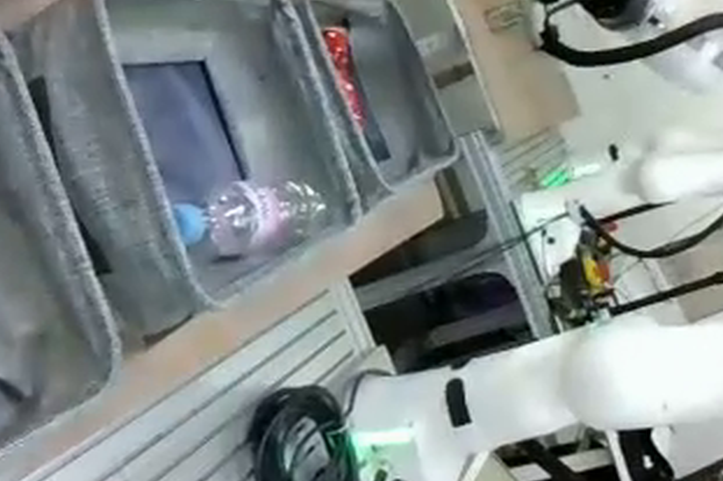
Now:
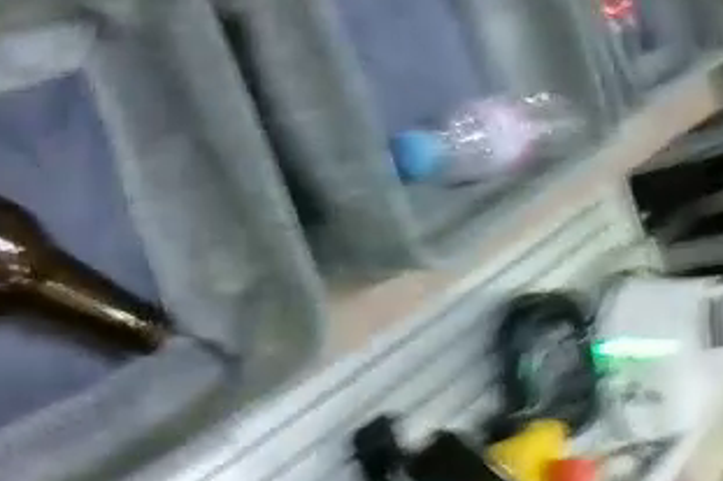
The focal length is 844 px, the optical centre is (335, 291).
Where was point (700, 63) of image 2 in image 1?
[429, 166]
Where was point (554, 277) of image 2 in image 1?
[301, 377]
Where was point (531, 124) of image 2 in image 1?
[284, 205]
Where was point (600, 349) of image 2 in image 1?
[349, 439]
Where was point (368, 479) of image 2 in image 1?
out of view
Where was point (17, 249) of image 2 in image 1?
out of view
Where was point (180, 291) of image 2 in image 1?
out of view
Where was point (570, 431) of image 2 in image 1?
out of view
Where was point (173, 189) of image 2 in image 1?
out of view
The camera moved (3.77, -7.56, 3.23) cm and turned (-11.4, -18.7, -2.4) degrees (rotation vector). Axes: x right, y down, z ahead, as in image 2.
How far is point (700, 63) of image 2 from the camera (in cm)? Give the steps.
In image 1: (429, 166)
Lens distortion: too large to triangulate
Depth by eye ≈ 80.7 cm
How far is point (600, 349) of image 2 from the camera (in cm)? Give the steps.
In image 1: (349, 439)
Lens distortion: too large to triangulate
Depth by eye ≈ 92.7 cm
